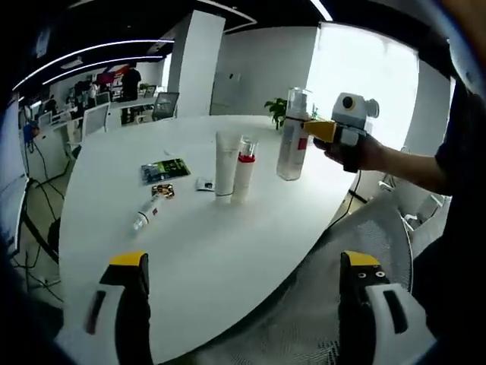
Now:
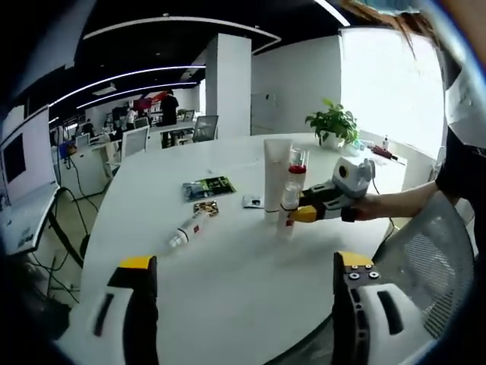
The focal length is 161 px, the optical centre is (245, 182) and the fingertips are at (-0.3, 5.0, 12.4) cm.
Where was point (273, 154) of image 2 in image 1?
[224, 145]
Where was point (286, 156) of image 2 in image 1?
[236, 146]
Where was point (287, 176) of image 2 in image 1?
[236, 165]
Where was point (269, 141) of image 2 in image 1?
[222, 132]
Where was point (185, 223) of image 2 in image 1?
[144, 206]
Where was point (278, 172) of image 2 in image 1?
[228, 160]
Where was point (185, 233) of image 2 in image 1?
[145, 216]
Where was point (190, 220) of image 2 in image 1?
[149, 203]
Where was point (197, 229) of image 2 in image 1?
[155, 211]
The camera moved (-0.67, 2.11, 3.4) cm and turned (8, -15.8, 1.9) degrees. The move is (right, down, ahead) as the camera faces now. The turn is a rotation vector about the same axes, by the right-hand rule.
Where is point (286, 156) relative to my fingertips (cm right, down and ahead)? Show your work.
In image 1: (236, 146)
Lens distortion: too large to triangulate
Depth by eye: about 29.5 cm
Right of the camera: about 7.7 cm
Down from the camera: about -5.0 cm
Offset = (right, down, depth) - fingertips = (7.7, -5.0, 29.5) - (-0.3, 5.0, 12.4) = (8.0, -10.0, 17.1) cm
Between the fingers? no
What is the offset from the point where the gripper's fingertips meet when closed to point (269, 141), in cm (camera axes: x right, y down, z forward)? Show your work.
In image 1: (222, 132)
Lens distortion: small
With the camera's turn undone = (222, 132) rotated by (-8, 15.8, -1.9) degrees = (266, 156)
Parallax in y = 156 - 141 = 15 px
Pixels from centre = 156 - 182 = -26 px
Depth = (focal length * move down - pixels from centre * move ahead) / parallax = (161 * 2.11 - (-26) * 3.4) / 15 = (339.71 - (-88.4)) / 15 = 428.11 / 15 = 28.5 cm
Right of the camera: about 4.4 cm
Down from the camera: about -7.6 cm
Offset = (right, down, depth) - fingertips = (4.4, -7.6, 28.5) - (-0.3, 5.0, 12.4) = (4.7, -12.6, 16.1) cm
Between the fingers? no
